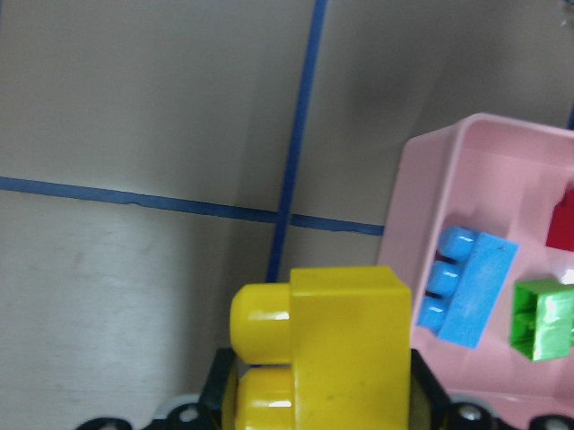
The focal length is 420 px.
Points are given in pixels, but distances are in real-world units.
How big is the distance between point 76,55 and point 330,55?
188mm

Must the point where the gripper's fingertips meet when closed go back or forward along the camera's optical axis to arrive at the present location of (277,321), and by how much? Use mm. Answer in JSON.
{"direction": "back", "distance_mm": 27}

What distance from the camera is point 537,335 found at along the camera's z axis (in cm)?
34.0

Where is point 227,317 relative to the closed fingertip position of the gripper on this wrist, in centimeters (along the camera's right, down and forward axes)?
(-6.4, 2.6, 18.3)

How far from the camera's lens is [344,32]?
0.323 meters

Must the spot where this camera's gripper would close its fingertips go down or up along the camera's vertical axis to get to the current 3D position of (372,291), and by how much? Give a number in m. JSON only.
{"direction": "up", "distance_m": 0.035}

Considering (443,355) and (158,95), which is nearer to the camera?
(158,95)

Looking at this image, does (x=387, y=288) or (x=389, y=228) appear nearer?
(x=387, y=288)

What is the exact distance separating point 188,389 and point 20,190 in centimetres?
20.5

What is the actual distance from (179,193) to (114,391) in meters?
0.171

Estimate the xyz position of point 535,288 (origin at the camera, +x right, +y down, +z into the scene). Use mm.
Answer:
(211, 61, 355)

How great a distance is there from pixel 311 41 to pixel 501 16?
0.159 m

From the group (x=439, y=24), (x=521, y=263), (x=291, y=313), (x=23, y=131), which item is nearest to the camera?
(x=291, y=313)

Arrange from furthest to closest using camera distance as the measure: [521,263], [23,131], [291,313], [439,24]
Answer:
[521,263] → [439,24] → [23,131] → [291,313]

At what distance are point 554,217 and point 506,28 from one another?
166 mm

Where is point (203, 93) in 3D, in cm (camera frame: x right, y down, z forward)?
(-6.6, -9.4, 31.6)

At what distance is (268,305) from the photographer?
5.31 inches

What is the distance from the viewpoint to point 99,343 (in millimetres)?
332

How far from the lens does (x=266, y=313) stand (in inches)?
5.27

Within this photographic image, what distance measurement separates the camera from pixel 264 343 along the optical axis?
0.440 feet

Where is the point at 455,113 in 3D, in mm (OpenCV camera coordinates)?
(137, -86, 344)

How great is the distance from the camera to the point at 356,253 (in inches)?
13.73

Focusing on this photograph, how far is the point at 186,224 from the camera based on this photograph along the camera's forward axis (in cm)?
32.8

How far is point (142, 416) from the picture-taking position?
345 mm

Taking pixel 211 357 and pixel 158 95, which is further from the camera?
pixel 211 357

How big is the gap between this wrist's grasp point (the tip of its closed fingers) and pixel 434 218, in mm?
146

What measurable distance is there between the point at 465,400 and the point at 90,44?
32.1 cm
